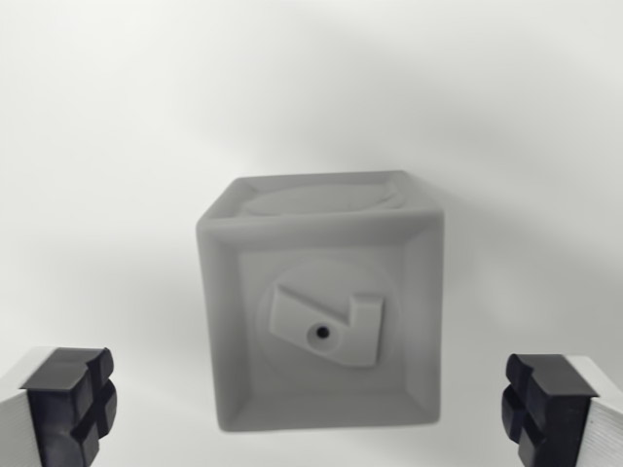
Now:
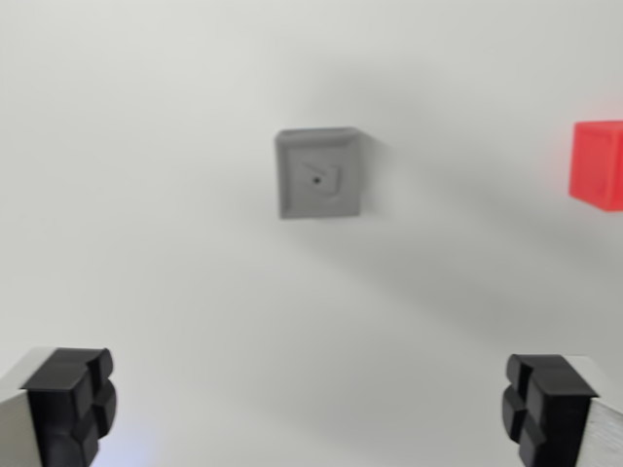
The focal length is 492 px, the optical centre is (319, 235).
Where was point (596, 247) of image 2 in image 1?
out of view
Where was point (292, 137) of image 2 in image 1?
[252, 222]
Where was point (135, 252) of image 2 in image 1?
out of view
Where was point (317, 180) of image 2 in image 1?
[324, 332]
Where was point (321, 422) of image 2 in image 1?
out of view
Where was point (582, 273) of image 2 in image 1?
out of view
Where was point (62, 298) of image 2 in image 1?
out of view
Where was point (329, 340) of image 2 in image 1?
out of view
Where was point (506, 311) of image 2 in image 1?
out of view
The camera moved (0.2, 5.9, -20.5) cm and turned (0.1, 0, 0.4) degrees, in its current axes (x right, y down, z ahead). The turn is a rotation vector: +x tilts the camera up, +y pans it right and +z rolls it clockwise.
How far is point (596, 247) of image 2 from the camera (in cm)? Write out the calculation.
In image 1: out of view, so can't triangulate
Depth by eye ≈ 38.8 cm
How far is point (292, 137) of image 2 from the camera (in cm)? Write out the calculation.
In image 1: (252, 222)
Lens distortion: small
With the camera's turn undone = (252, 222) rotated by (-0.1, 0, -0.4) degrees = (252, 223)
Parallax in y = 223 - 137 = 86 px
Pixels from centre = 223 - 235 = -12 px
Depth = (focal length × move down - pixels from centre × move ahead) / parallax = (492 × 5.9 - (-12) × (-20.5)) / 86 = (2902.8 - 246) / 86 = 2656.8 / 86 = 30.9 cm
